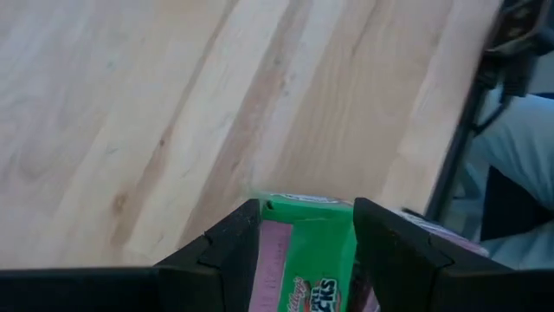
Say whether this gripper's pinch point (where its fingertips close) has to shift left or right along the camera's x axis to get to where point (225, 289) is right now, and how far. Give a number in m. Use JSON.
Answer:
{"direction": "left", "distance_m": 0.022}

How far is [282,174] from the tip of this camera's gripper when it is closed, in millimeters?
125

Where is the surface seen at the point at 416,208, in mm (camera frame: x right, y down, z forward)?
(122, 44, 247)

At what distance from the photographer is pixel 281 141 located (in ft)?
0.776

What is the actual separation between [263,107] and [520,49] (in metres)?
0.221

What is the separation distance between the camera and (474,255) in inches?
2.49

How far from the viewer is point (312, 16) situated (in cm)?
24.8

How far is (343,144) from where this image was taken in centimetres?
24.3

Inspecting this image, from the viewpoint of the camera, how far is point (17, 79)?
21.6cm

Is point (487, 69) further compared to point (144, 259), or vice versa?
point (487, 69)

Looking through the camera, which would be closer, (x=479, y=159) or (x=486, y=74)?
(x=486, y=74)

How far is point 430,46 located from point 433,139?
0.087m

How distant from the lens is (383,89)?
251mm

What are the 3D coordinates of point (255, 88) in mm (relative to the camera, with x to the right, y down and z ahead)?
(-20, -59, 237)

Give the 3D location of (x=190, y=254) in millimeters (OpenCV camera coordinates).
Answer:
(-20, 22, 64)

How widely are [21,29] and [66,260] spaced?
18.4 cm

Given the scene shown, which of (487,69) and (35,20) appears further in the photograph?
(487,69)

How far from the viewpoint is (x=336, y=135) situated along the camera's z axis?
243 mm

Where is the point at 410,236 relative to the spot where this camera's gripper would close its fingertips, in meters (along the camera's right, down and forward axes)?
(0.024, 0.001, -0.037)

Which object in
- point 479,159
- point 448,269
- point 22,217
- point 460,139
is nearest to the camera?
point 448,269

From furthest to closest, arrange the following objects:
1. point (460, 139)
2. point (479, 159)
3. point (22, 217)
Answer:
point (479, 159)
point (460, 139)
point (22, 217)

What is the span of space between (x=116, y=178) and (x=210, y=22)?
0.491ft

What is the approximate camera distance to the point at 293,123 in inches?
9.40

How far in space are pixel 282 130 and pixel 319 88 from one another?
5.0cm

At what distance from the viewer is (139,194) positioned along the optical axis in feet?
0.721

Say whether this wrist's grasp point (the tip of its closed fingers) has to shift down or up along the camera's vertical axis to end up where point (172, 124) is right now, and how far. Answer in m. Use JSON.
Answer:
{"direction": "up", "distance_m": 0.047}

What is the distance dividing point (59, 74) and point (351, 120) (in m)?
0.241
